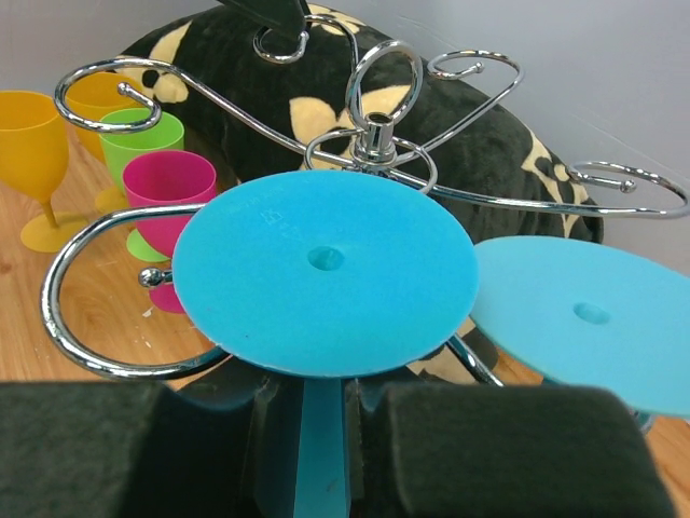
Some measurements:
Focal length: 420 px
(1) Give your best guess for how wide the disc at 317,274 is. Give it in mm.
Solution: Approx. 70 mm
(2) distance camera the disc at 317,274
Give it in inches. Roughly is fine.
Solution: Approx. 4 in
